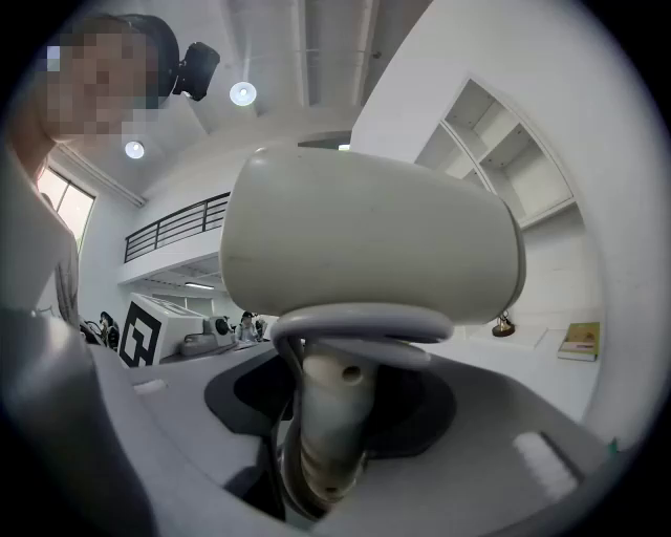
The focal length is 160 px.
Measured from the camera, the farther of pixel x=349, y=359 and pixel x=197, y=187 is pixel x=197, y=187.
Measured from the camera, the farther of pixel x=331, y=370 and pixel x=189, y=306 is pixel x=189, y=306.
Pixel x=363, y=382 is at a depth of 2.5 inches.
Pixel x=421, y=324 has a depth from the camera of 2.1 inches.
